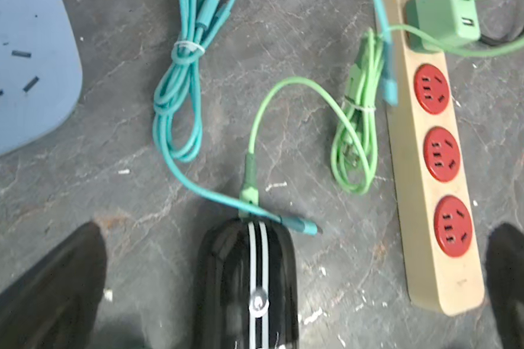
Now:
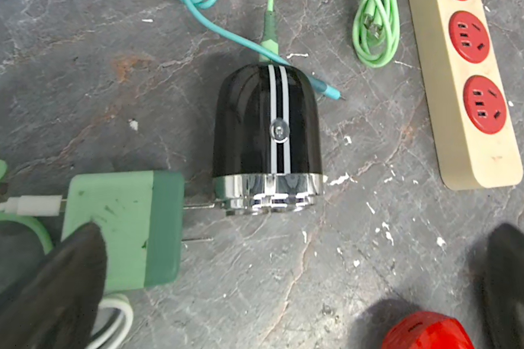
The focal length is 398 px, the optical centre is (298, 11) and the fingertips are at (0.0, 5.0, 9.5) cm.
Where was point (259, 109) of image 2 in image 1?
[239, 283]
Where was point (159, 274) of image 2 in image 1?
out of view
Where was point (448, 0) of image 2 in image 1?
[424, 116]
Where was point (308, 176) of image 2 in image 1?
[285, 348]
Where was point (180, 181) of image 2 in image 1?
out of view
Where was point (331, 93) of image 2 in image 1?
[309, 230]
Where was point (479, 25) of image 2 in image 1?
[451, 140]
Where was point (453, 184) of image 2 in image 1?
[419, 303]
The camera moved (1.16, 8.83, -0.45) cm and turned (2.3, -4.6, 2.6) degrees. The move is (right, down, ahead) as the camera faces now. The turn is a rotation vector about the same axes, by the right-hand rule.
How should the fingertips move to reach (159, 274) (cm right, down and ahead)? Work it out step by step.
In image 1: out of view, so can't triangulate
Depth ≈ 16.0 cm
Right of the camera ≈ -5.6 cm
Down from the camera ≈ 9.9 cm
Offset = (right, down, depth) − fingertips = (-5.6, 9.9, 16.0) − (0.0, 5.0, 9.5) = (-5.6, 4.9, 6.5) cm
Between the fingers? no
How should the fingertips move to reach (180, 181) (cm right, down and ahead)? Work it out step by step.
In image 1: out of view, so can't triangulate
Depth ≈ 17.7 cm
Right of the camera ≈ -5.2 cm
Down from the camera ≈ 7.1 cm
Offset = (right, down, depth) − fingertips = (-5.2, 7.1, 17.7) − (0.0, 5.0, 9.5) = (-5.2, 2.1, 8.2) cm
Between the fingers? no
